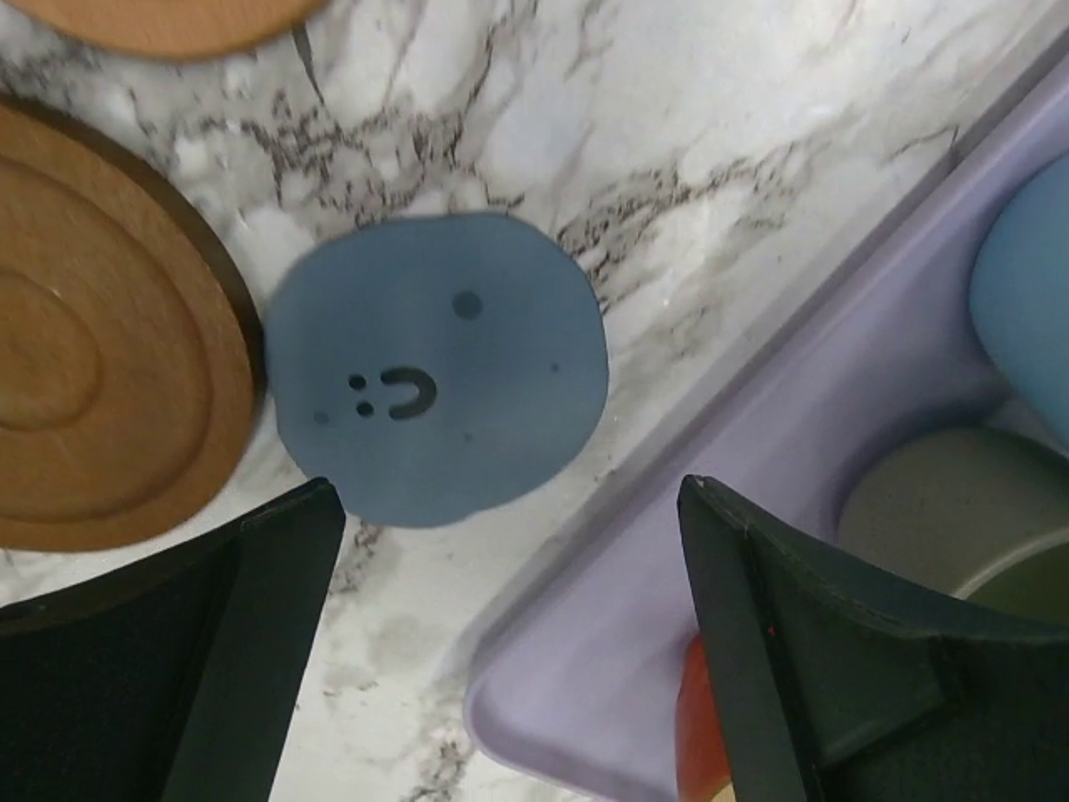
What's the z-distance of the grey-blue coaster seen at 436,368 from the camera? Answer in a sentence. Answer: As far as I can tell, the grey-blue coaster seen at 436,368 is 0.161 m from the camera.
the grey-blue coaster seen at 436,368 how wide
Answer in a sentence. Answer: In reality, the grey-blue coaster seen at 436,368 is 0.083 m wide.
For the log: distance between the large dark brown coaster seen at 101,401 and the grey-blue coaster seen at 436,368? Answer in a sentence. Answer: The grey-blue coaster seen at 436,368 lies at a distance from the large dark brown coaster seen at 101,401 of about 0.078 m.
